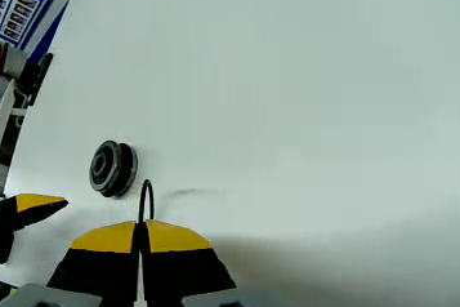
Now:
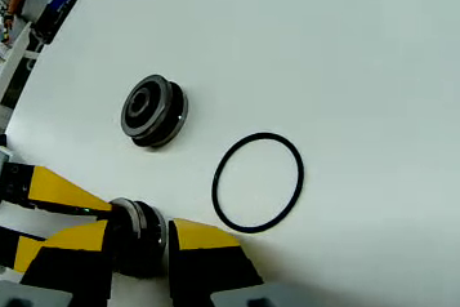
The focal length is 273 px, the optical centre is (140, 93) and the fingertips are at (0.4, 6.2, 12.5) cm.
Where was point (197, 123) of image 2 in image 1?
[147, 171]
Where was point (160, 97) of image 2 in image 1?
[113, 158]
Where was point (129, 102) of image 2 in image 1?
[93, 164]
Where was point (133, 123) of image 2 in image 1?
[97, 180]
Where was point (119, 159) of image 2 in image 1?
[92, 207]
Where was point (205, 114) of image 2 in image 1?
[153, 163]
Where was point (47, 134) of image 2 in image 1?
[37, 184]
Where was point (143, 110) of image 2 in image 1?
[102, 169]
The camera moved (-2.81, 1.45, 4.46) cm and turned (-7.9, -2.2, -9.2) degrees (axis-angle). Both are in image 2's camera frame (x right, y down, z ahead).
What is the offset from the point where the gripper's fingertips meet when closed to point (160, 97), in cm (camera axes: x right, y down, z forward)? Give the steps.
Match in image 1: (113, 158)
Lens distortion: small
With the camera's turn undone = (113, 158) rotated by (7.9, 2.2, 9.2) degrees = (117, 115)
Shift in x = 117 - 160 = -43 px
Pixels from centre = 117 - 140 = -23 px
Depth = (focal length * move right - pixels from centre * move ahead) / shift = (273 * (-2.81) - (-23) * 4.46) / (-43) = (-767.13 - (-102.58)) / (-43) = -664.55 / (-43) = 15.5 cm
Right of the camera = (x - centre x) * depth / focal length = (160 - 140) * 15.5 / 273 = 1.1 cm
Down from the camera = (y - centre y) * depth / focal length = (97 - 93) * 15.5 / 273 = 0.2 cm
From the fingertips = (right, down, depth) - fingertips = (1.1, 0.2, 15.5) - (0.4, 6.2, 12.5) = (0.7, -6.0, 3.0) cm
Would closing now pinch that exact spot? no
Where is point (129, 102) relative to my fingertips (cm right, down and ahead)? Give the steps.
Match in image 1: (93, 164)
Lens distortion: small
With the camera's turn undone = (93, 164) rotated by (7.9, 2.2, 9.2) degrees = (97, 118)
Shift in x = 97 - 129 = -32 px
Pixels from centre = 97 - 140 = -43 px
Depth = (focal length * move right - pixels from centre * move ahead) / shift = (273 * (-2.81) - (-43) * 4.46) / (-32) = (-767.13 - (-191.78)) / (-32) = -575.35 / (-32) = 18.0 cm
Right of the camera = (x - centre x) * depth / focal length = (129 - 140) * 18.0 / 273 = -0.7 cm
Down from the camera = (y - centre y) * depth / focal length = (102 - 93) * 18.0 / 273 = 0.6 cm
From the fingertips = (right, down, depth) - fingertips = (-0.7, 0.6, 18.0) - (0.4, 6.2, 12.5) = (-1.1, -5.6, 5.5) cm
Would closing now pinch that exact spot? no
